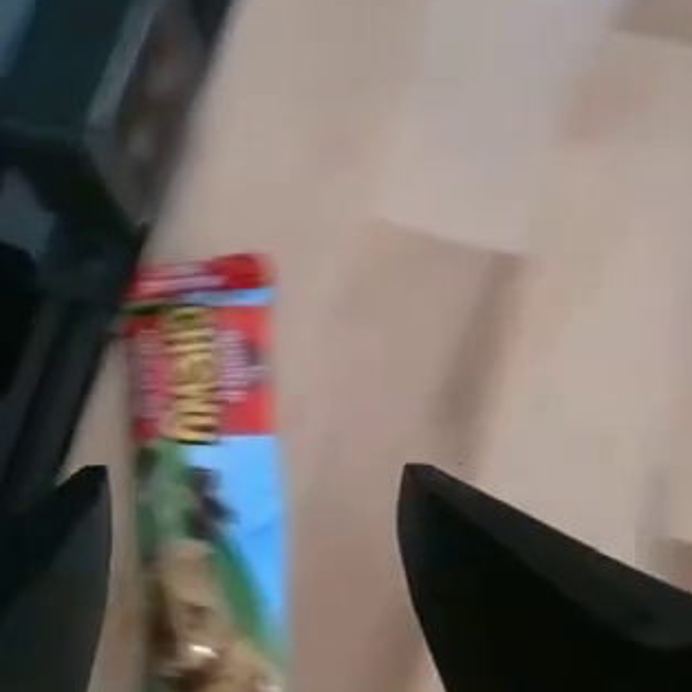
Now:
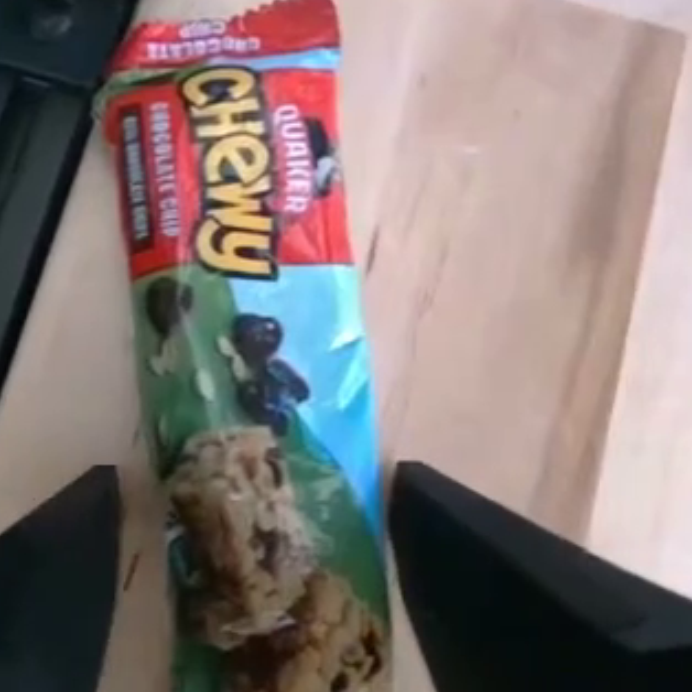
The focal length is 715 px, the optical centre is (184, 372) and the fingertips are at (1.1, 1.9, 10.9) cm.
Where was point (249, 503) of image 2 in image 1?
[187, 588]
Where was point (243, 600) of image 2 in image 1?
[177, 648]
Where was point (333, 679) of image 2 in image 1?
out of view
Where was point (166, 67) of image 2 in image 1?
[160, 298]
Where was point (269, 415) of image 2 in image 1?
[209, 531]
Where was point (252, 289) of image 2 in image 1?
[201, 451]
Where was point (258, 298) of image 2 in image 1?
[205, 456]
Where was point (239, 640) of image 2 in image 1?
[180, 672]
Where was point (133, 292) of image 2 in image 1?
[129, 445]
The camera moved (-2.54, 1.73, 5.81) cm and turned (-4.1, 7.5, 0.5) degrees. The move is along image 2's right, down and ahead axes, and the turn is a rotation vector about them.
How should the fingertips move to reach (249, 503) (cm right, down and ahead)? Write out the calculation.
In image 1: (187, 588)
Lens distortion: small
Corrected for the turn = (187, 588) rotated by (4.1, -7.5, -0.5) degrees = (95, 535)
Shift in x = 95 - 249 = -154 px
Pixels from centre = 95 - 184 = -89 px
Depth = (focal length * move right - pixels from centre * move ahead) / shift = (715 * (-2.54) - (-89) * 5.81) / (-154) = (-1816.1 - (-517.09)) / (-154) = -1299.01 / (-154) = 8.4 cm
Right of the camera = (x - centre x) * depth / focal length = (249 - 184) * 8.4 / 715 = 0.8 cm
Down from the camera = (y - centre y) * depth / focal length = (503 - 372) * 8.4 / 715 = 1.5 cm
Offset = (right, down, depth) - fingertips = (0.8, 1.5, 8.4) - (1.1, 1.9, 10.9) = (-0.3, -0.4, -2.5) cm
Between the fingers? maybe
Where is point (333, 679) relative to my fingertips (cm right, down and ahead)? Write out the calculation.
In image 1: out of view, so can't triangulate
Depth ~ 9.0 cm
Right of the camera = (x - centre x) * depth / focal length = (333 - 184) * 9.0 / 715 = 1.9 cm
Down from the camera = (y - centre y) * depth / focal length = (679 - 372) * 9.0 / 715 = 3.9 cm
Offset = (right, down, depth) - fingertips = (1.9, 3.9, 9.0) - (1.1, 1.9, 10.9) = (0.8, 2.0, -1.9) cm
Between the fingers? maybe
